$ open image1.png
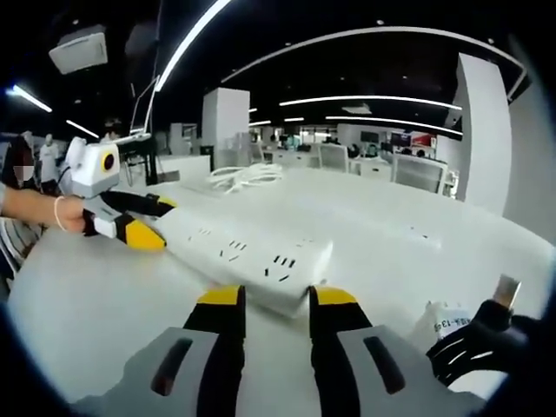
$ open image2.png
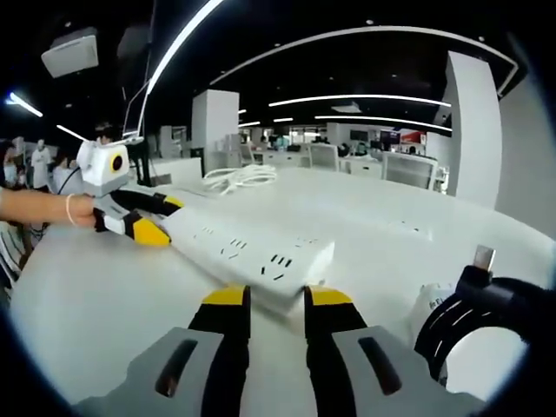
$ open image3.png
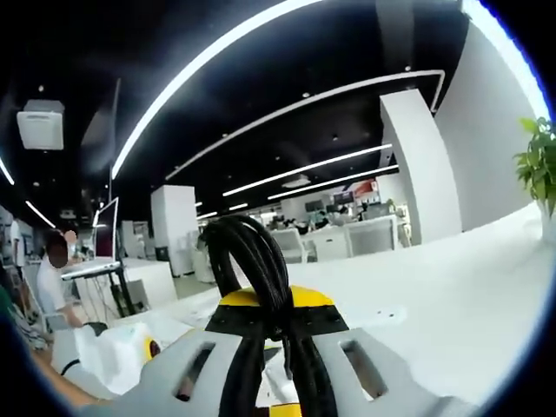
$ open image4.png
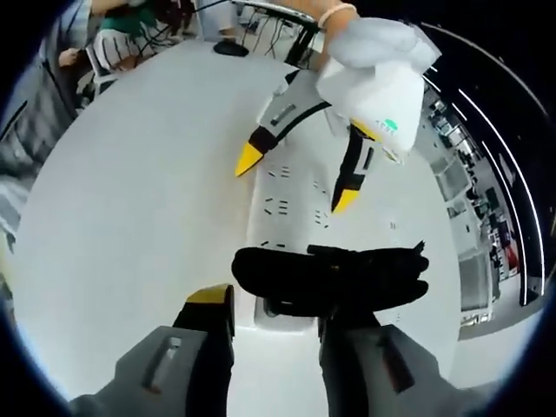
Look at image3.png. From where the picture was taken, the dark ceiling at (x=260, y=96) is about 7.3 ft away.
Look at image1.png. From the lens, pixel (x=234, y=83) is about 13.0 ft away.
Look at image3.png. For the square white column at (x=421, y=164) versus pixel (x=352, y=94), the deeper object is pixel (x=352, y=94).
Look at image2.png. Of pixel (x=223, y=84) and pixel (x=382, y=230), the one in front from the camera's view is pixel (x=382, y=230).
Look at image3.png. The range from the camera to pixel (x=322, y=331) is 0.2 ft.
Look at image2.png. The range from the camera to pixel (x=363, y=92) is 11.7 ft.
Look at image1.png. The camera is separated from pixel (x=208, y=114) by 14.1 ft.
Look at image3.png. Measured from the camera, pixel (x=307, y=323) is 0.2 ft away.
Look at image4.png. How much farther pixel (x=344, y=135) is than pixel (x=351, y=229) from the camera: 0.3 ft.
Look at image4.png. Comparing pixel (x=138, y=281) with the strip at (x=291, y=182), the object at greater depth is the strip at (x=291, y=182).
